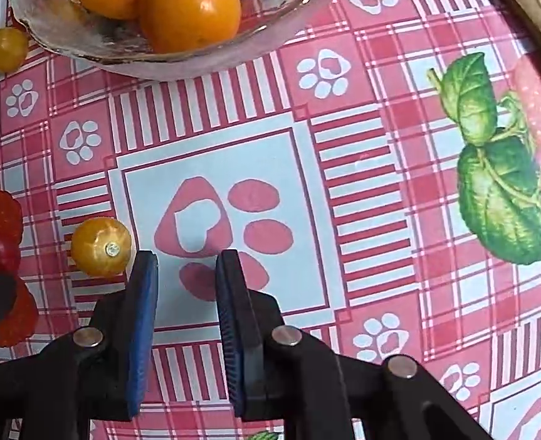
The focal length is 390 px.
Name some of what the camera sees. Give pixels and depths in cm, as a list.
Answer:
- yellow cherry tomato [101, 246]: 12.2 cm

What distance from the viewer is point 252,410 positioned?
6.9 cm

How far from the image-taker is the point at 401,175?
5.09 inches

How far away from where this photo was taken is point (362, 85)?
130 millimetres

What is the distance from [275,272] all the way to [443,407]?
0.263 ft

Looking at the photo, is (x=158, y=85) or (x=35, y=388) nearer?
(x=35, y=388)

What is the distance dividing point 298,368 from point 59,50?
101 millimetres

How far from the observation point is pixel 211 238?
13.5cm

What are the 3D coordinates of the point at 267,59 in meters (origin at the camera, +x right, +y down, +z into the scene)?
(0.001, -0.058, 0.133)

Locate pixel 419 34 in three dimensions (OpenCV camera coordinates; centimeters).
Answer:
(6.0, -6.6, 12.8)

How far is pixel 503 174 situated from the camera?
12.6 cm

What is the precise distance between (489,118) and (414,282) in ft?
0.215

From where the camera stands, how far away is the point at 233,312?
8.8 centimetres

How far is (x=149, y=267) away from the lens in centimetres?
11.6

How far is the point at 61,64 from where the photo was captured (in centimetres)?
13.9

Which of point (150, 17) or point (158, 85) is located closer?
point (150, 17)

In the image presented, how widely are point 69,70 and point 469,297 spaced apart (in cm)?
18.4

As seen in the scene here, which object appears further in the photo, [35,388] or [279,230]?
[279,230]
